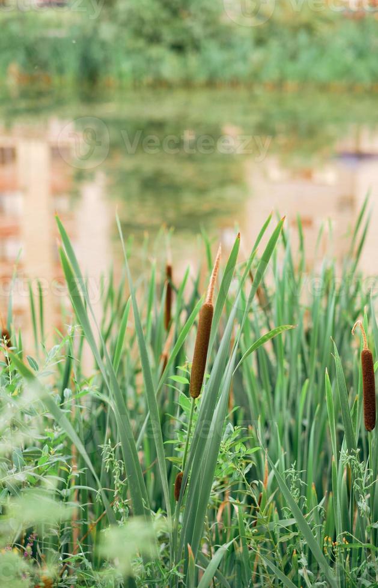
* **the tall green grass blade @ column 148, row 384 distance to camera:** 185.0 cm
